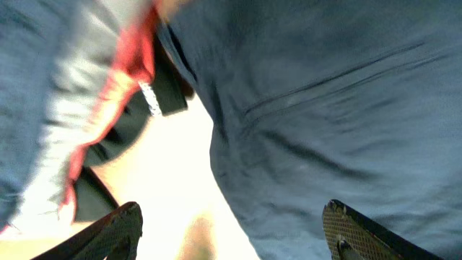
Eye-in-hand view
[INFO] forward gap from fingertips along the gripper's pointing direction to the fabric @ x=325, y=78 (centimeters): 12
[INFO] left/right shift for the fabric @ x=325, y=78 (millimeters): right by 75
